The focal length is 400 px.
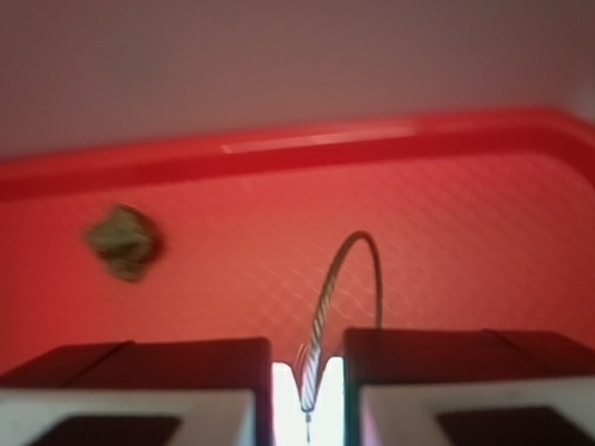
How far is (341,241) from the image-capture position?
207 millimetres

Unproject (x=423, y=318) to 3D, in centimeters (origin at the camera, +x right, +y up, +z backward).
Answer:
(6.3, -4.8, -19.6)

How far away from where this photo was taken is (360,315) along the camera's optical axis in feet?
0.65

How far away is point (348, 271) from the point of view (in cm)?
20.4

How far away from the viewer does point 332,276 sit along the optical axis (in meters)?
0.20

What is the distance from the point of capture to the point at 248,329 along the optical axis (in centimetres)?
19.9

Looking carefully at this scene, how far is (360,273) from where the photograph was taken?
0.668 feet

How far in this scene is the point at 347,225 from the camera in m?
0.21

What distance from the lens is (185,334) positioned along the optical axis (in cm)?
20.1

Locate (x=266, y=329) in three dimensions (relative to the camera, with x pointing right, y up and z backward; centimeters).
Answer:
(-1.6, -5.4, -19.9)

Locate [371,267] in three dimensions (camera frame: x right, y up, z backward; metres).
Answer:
(0.038, -0.023, -0.204)

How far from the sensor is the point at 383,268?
203 millimetres
